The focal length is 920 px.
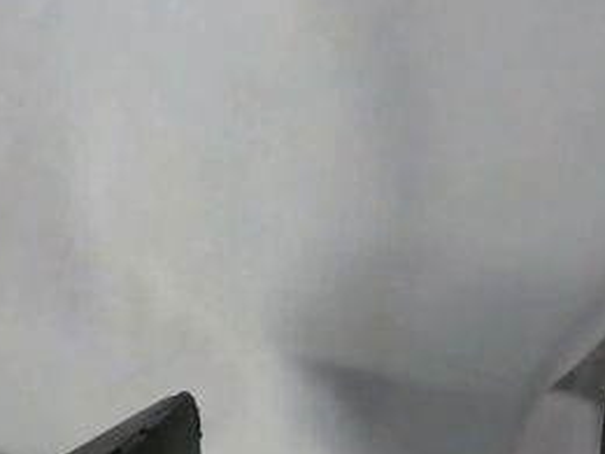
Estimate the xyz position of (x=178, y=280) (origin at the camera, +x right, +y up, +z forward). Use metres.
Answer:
(-0.023, -0.010, 0.179)

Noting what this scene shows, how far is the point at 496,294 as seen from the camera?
0.17 meters

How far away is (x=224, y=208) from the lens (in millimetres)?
173

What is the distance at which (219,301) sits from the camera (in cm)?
17.8

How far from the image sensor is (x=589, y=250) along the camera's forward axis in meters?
0.16

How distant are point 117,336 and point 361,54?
0.07 meters

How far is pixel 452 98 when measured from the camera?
161 mm

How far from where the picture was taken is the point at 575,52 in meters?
0.16

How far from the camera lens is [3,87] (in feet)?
0.58

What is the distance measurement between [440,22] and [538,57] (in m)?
0.02

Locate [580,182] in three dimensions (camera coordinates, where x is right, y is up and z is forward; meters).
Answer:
(0.050, 0.008, 0.161)

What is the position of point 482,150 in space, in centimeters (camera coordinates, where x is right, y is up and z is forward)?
(3.2, 1.4, 16.2)

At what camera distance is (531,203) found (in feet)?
0.54

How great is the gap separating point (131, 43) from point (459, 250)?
0.07m

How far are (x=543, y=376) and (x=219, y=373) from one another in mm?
64

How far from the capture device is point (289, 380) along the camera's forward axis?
0.589ft

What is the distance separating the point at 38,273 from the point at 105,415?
0.03 m
